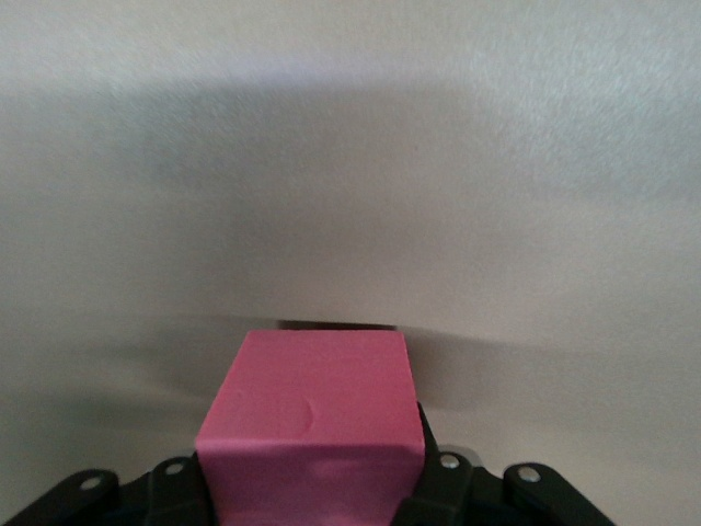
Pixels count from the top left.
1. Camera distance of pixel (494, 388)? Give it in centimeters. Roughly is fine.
Around 17 cm.
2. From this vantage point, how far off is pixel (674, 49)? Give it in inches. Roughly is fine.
Roughly 5 in.
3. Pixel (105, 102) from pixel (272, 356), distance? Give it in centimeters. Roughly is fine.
The distance is about 11 cm.
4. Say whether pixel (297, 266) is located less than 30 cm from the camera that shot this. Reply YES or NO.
YES
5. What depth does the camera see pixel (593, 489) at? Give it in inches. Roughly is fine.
That's 7 in.
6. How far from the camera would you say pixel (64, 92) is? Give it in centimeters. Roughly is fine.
Approximately 16 cm.
